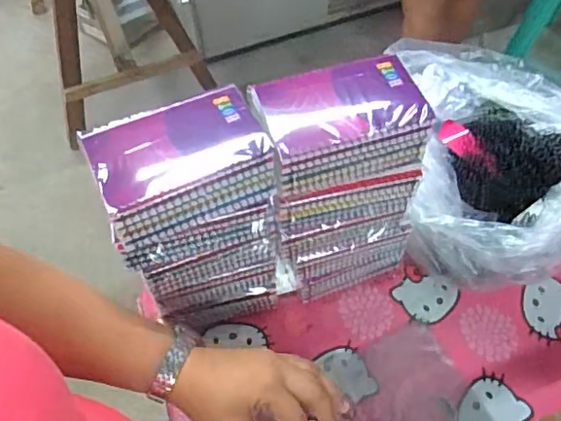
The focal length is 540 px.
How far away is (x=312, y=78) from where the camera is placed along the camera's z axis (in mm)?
469

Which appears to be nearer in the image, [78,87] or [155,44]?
[78,87]

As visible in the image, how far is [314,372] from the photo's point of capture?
1.458 ft

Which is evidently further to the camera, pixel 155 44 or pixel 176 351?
pixel 155 44

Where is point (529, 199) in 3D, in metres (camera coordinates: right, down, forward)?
(0.273, -0.012, 0.591)

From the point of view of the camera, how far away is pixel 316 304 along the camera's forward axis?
65.6 cm

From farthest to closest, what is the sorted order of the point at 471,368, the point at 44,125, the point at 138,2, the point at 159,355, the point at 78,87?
the point at 138,2 > the point at 44,125 > the point at 78,87 > the point at 471,368 > the point at 159,355

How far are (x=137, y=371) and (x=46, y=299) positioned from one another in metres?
0.09

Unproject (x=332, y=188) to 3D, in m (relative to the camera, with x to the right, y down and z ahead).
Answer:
(0.045, -0.019, 0.470)

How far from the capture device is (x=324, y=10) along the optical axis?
196.4 cm

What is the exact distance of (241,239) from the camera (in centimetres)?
50.3

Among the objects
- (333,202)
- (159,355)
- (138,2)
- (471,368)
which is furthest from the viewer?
(138,2)

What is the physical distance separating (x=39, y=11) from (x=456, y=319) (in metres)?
1.97

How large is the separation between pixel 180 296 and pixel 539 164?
0.42m

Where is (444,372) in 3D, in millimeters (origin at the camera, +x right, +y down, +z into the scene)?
(183, 181, 602)

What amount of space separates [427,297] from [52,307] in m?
0.42

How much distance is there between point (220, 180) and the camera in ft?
1.37

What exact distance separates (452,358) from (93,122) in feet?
4.26

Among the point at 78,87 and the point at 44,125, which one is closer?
the point at 78,87

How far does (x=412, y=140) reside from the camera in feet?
1.48

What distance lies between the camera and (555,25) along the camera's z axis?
1.89 m

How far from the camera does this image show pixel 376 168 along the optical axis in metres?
0.47

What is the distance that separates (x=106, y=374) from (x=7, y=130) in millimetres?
1657
